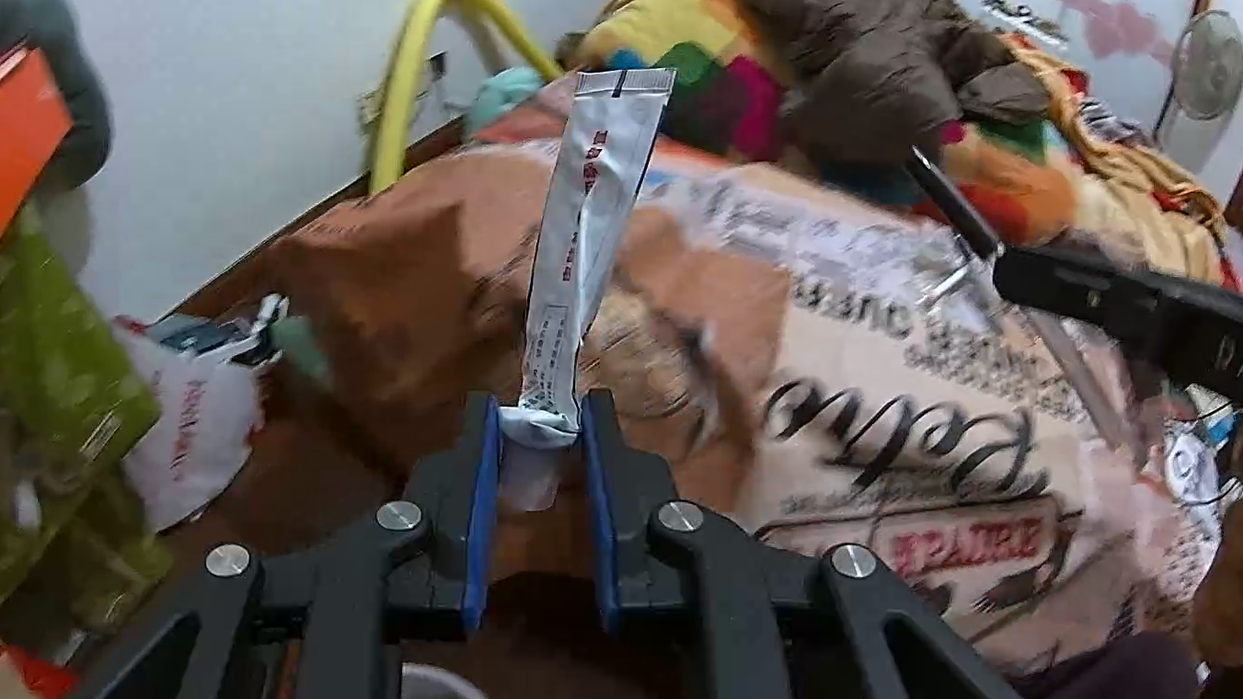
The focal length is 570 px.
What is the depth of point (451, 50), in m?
1.409
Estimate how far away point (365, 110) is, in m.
1.235
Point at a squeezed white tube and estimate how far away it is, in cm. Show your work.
Pixel: (620, 107)
Edge pixels: (533, 272), (604, 291)
Span in the image = √((604 − 533)² + (291 − 272)²) = 73 px
Real span ≈ 1.7 cm
Distance from the camera = focal length × real span / span in the image = 570 × 1.7 / 73 = 13.3 cm
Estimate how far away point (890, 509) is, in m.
0.348
